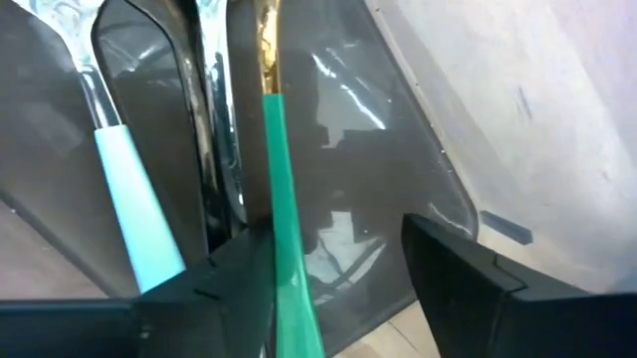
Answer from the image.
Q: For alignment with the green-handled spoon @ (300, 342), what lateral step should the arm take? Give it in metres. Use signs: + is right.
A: -0.016
